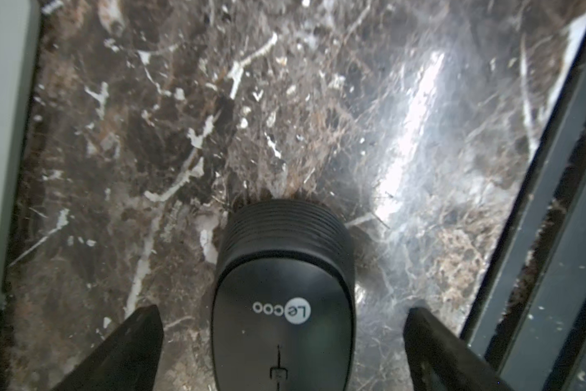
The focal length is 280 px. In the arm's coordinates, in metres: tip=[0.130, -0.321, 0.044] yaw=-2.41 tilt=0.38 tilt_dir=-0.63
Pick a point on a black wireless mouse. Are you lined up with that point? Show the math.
Black wireless mouse: at (283, 303)
Going straight down, the gripper lands at: (283, 309)
Error right in the picture ≈ 0.000 m
Error up in the picture ≈ 0.001 m
Picture right, in the arm's axes = (cos(yaw), sin(yaw)) = (cos(-2.41), sin(-2.41)) = (-0.744, -0.668)
Picture up, in the arm's axes = (-sin(yaw), cos(yaw)) = (0.668, -0.744)
Move = error right × picture right + error up × picture up = 0.000 × (-0.744, -0.668) + 0.001 × (0.668, -0.744) = (0.001, -0.001) m
Target = tip + move = (0.130, -0.321) + (0.001, -0.001) = (0.131, -0.322) m
Distance to move = √(0.001² + (-0.001)²) = 0.001 m
Lined up (within 0.02 m)? 0.001 < 0.02, so yes
